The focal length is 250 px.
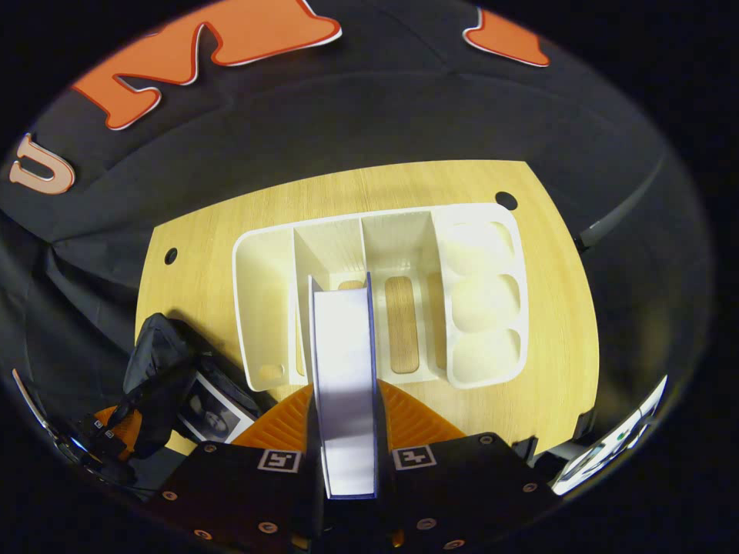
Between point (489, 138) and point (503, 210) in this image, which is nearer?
point (503, 210)

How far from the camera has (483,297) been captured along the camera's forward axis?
0.836ft

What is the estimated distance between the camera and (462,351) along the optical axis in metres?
0.250

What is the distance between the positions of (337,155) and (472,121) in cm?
26.2

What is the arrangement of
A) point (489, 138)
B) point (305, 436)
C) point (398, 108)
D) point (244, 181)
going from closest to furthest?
1. point (305, 436)
2. point (398, 108)
3. point (489, 138)
4. point (244, 181)

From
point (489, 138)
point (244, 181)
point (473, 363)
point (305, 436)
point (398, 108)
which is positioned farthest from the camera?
point (244, 181)

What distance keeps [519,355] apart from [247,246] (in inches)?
14.25

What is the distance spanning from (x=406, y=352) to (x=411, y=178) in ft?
1.297

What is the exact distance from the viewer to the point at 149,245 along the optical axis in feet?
1.774

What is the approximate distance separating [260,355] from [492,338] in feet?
1.002

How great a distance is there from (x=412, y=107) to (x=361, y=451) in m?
0.452

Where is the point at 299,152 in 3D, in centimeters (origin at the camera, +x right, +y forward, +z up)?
(-12.0, 39.0, 26.1)

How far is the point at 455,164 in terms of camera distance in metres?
0.497

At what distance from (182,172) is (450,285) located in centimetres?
52.1

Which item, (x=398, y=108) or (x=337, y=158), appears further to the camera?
(x=337, y=158)

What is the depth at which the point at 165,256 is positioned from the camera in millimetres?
517

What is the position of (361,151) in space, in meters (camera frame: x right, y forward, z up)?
(-0.008, 0.413, 0.269)

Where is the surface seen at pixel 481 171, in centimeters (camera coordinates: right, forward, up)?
(26.6, 48.5, 27.4)

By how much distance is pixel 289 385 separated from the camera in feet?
1.256

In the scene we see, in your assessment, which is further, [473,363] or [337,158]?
[337,158]

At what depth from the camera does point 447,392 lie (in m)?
0.352

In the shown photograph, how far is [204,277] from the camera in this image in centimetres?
47.8

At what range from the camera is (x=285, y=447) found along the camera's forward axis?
6.9 centimetres
